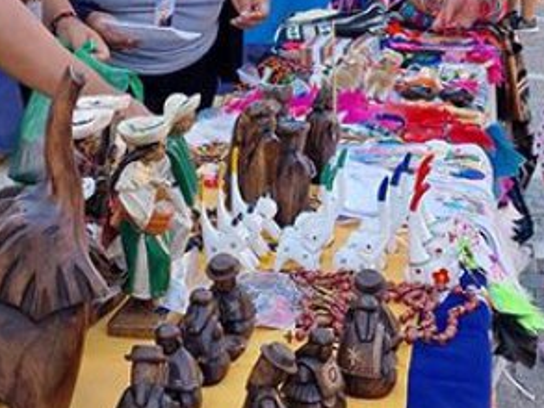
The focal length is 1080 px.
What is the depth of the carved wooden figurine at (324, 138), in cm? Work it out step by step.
Opposite edges: (326, 83), (318, 183)
Real size ≈ 19.3 cm
Size in pixels = sqrt((326 - 318)^2 + (183 - 83)^2) = 100 px
Depth = focal length * real size / size in pixels = 1080 * 19.3 / 100 = 208.4 cm
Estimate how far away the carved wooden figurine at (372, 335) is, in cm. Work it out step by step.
Opposite edges: (375, 271), (364, 399)
Real size ≈ 15.8 cm
Size in pixels = sqrt((375 - 364)^2 + (399 - 271)^2) = 128 px
Depth = focal length * real size / size in pixels = 1080 * 15.8 / 128 = 133.3 cm
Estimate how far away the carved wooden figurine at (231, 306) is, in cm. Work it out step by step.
Opposite edges: (214, 256), (244, 351)
Real size ≈ 13.4 cm
Size in pixels = sqrt((244 - 214)^2 + (351 - 256)^2) = 100 px
Depth = focal length * real size / size in pixels = 1080 * 13.4 / 100 = 144.7 cm
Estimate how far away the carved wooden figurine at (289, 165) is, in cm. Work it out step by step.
Opposite edges: (290, 116), (285, 227)
Real size ≈ 19.2 cm
Size in pixels = sqrt((290 - 285)^2 + (227 - 116)^2) = 111 px
Depth = focal length * real size / size in pixels = 1080 * 19.2 / 111 = 186.8 cm
